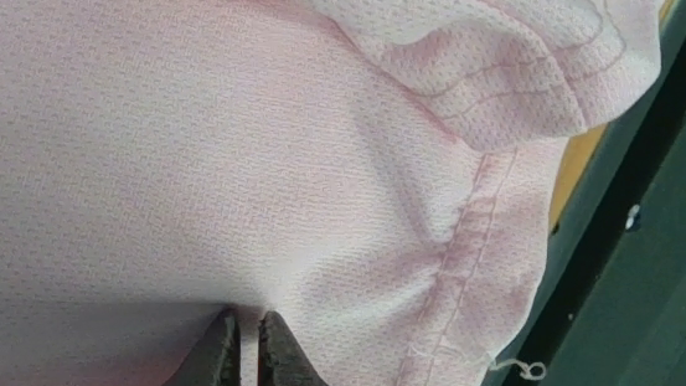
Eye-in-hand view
1. I'd like the distance from the camera to the point at (411, 246). Measure in cm.
17.3 cm
2. Find the real distance, not the image one, between the point at (551, 323) and the point at (441, 298). Measure in cm.
5.2 cm
3. Pick the nearer of the point at (551, 323) and the point at (222, 121).
the point at (222, 121)
